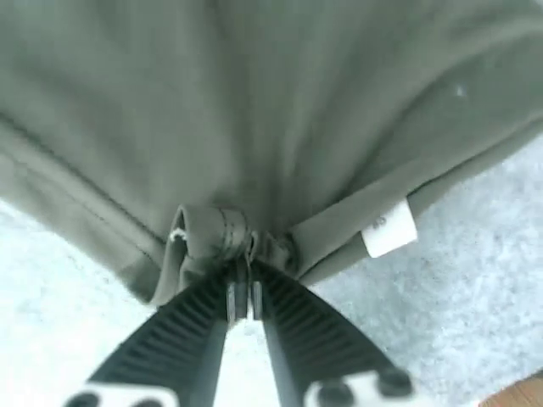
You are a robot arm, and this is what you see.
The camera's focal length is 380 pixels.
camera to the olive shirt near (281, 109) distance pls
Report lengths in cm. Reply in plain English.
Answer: From the viewpoint of this photo, the olive shirt near (281, 109) is 14.6 cm away.
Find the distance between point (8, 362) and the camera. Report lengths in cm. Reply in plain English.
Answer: The z-distance from the camera to point (8, 362) is 20.8 cm.
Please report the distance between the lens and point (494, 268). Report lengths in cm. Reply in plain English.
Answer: The camera is separated from point (494, 268) by 19.9 cm.
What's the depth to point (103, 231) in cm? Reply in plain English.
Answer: The depth of point (103, 231) is 15.8 cm.
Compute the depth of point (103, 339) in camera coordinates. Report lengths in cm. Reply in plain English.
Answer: Point (103, 339) lies at roughly 20.4 cm from the camera.
